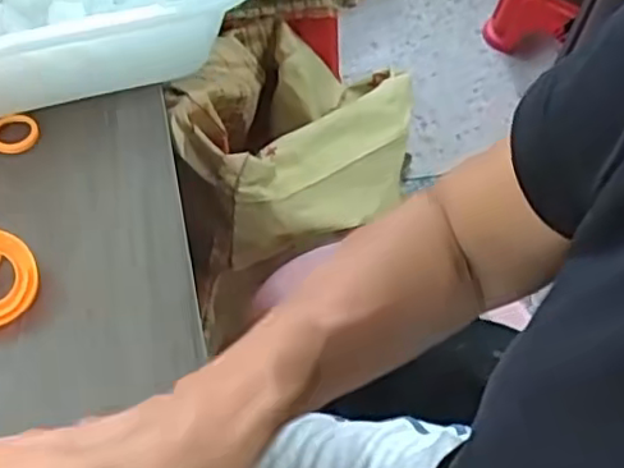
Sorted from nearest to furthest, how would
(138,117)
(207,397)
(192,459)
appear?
1. (192,459)
2. (207,397)
3. (138,117)

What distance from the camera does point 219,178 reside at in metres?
0.794

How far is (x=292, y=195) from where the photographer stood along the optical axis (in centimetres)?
81.7

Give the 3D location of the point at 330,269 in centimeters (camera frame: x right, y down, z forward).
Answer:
(0.8, 1.6, 34.5)

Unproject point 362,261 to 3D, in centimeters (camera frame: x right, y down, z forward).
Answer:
(2.3, 1.3, 35.4)

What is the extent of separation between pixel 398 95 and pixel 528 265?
63.2cm

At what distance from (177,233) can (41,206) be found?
95mm

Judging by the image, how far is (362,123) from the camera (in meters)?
0.921

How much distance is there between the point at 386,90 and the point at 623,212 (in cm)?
73.1

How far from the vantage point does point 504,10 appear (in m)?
1.584

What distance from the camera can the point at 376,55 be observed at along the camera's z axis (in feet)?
5.375

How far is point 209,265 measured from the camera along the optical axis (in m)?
0.887

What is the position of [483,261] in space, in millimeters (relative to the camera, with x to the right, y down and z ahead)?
(84, 13, 381)

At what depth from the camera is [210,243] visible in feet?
2.789

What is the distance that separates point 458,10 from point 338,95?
26.11 inches

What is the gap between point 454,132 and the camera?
1489 millimetres

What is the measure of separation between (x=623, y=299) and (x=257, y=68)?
0.950m

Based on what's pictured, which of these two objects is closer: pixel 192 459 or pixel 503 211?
pixel 192 459

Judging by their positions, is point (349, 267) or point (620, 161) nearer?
point (620, 161)

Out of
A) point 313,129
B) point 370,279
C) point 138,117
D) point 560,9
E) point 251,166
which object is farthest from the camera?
point 560,9

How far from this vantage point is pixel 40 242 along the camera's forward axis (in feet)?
1.478

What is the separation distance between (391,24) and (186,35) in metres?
1.259
